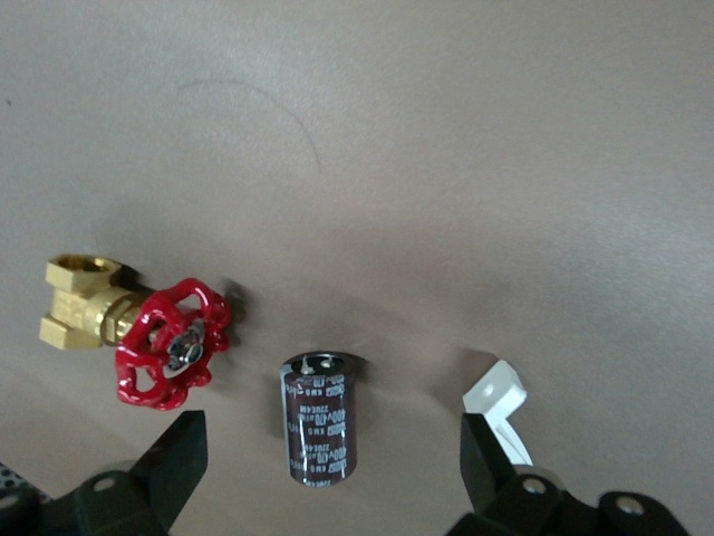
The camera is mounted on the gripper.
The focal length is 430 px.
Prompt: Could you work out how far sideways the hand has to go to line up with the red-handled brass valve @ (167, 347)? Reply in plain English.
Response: Best guess: 5.7 cm left.

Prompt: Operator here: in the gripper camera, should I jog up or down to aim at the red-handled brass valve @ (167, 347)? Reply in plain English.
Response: Shift up, then it points at the red-handled brass valve @ (167, 347).

